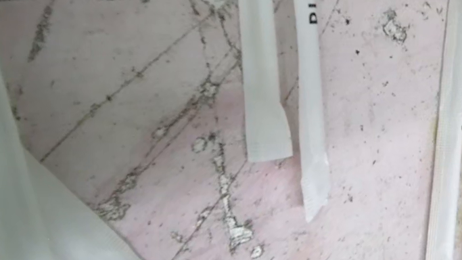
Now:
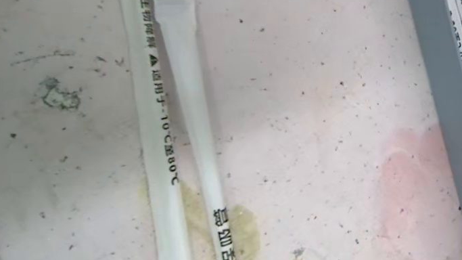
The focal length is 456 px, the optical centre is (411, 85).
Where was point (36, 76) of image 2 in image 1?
[383, 6]
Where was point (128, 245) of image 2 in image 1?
[412, 173]
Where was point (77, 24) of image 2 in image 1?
out of view
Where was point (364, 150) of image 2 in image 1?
out of view
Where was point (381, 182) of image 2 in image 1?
out of view
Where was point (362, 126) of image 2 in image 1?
out of view
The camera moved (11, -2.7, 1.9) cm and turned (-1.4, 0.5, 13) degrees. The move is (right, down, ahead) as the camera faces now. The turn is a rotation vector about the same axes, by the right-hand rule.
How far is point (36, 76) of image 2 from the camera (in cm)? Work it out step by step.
In image 1: (383, 6)
Lens distortion: small, but non-square pixels can throw off triangulation
Depth ≈ 15.6 cm
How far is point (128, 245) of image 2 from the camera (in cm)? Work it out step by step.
In image 1: (412, 173)
Lens distortion: small, but non-square pixels can throw off triangulation
Depth ≈ 16.7 cm
